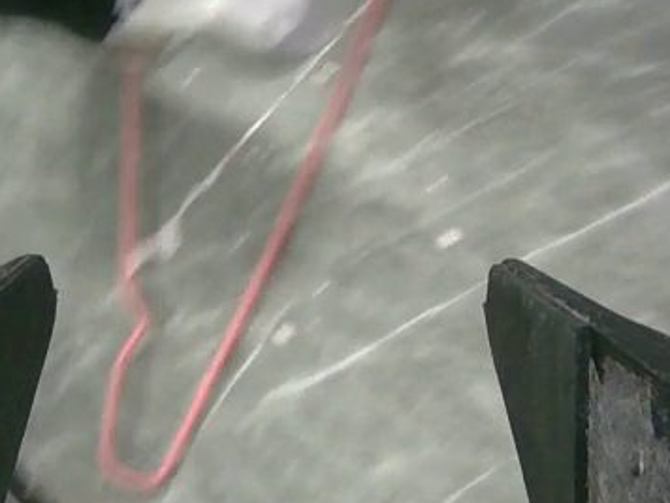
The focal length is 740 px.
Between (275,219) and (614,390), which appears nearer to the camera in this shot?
(614,390)

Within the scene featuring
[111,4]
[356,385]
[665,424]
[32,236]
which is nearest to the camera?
[665,424]

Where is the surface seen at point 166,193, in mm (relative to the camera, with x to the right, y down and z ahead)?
(-90, -31, 391)

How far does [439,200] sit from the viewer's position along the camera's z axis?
14.95 inches

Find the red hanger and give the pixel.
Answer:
(302, 170)

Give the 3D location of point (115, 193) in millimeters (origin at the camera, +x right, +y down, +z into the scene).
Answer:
(-119, -32, 393)

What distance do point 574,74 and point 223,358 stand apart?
23.4 centimetres

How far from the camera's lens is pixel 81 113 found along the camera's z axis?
0.405 m

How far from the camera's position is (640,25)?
39.3 centimetres

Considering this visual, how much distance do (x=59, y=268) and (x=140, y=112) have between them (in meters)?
0.095

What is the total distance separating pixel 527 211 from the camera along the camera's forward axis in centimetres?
37.5

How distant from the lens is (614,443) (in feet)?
0.332

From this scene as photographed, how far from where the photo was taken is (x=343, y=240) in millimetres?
379

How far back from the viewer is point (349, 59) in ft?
1.313

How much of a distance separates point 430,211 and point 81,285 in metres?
0.184

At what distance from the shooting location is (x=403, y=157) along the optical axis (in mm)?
386

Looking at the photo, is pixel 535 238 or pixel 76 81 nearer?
pixel 535 238

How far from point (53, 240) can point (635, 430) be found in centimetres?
35.0
